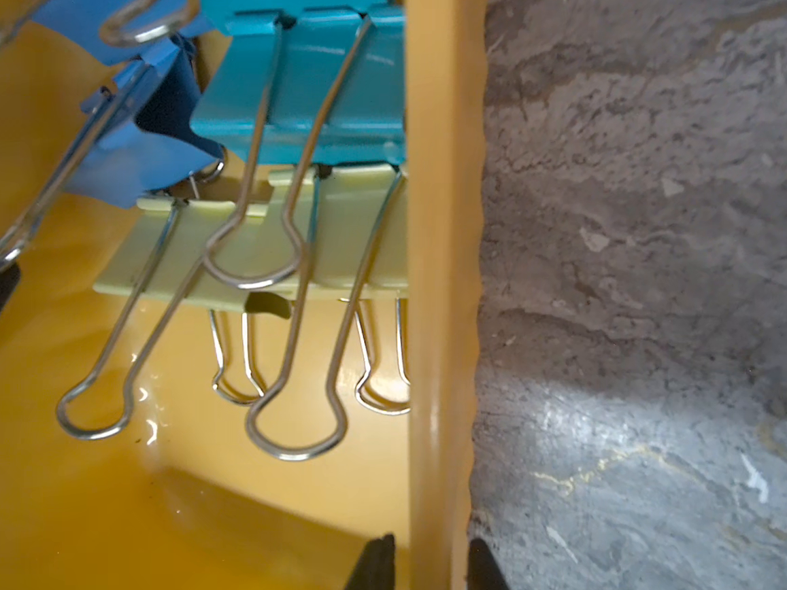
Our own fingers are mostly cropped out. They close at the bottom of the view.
The blue binder clip at pixel (136, 150) sits 136 millimetres from the gripper's fingertips.
